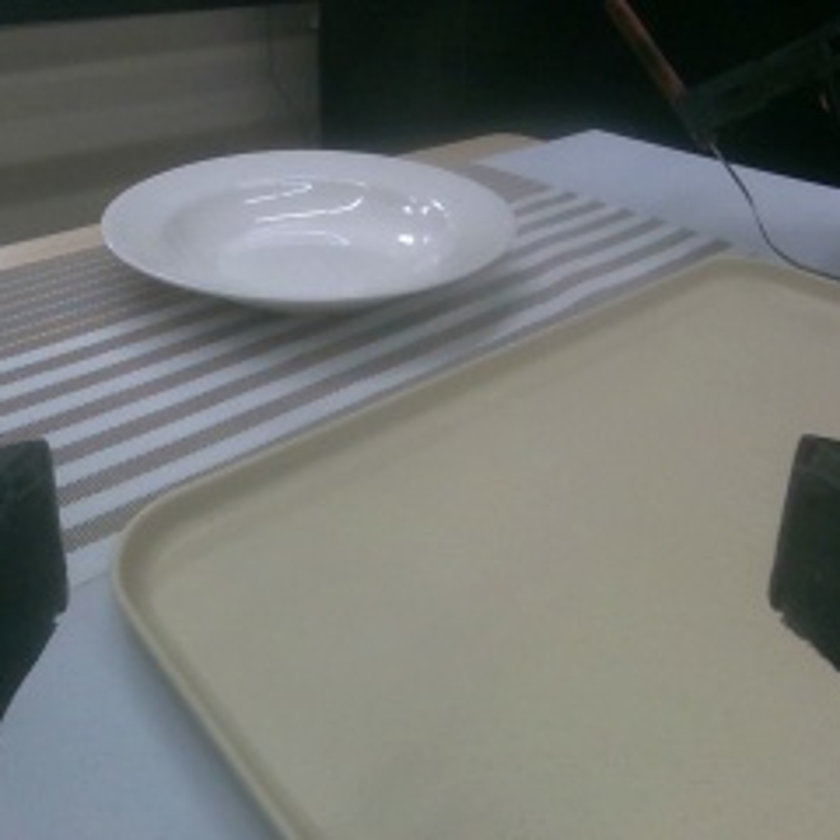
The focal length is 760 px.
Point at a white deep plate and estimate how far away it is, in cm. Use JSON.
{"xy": [295, 232], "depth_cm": 44.5}
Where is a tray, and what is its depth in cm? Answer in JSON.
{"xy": [470, 642], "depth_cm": 21.1}
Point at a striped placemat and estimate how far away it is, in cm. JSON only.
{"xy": [162, 376], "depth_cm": 32.6}
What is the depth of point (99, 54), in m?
1.435
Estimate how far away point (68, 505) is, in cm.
26.0
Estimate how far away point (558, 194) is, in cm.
53.1
